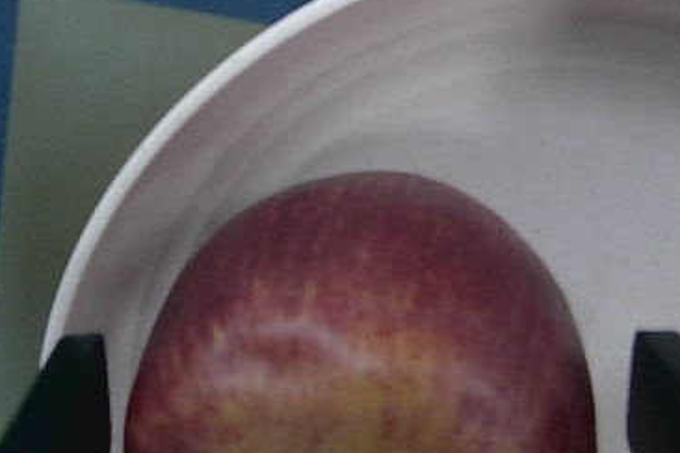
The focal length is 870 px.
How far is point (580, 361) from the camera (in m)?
0.125
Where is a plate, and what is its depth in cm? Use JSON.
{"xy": [653, 93], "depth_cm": 15.8}
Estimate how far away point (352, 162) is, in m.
0.163
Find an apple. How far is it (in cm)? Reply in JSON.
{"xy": [359, 409], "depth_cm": 10.8}
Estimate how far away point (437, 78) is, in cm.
15.6
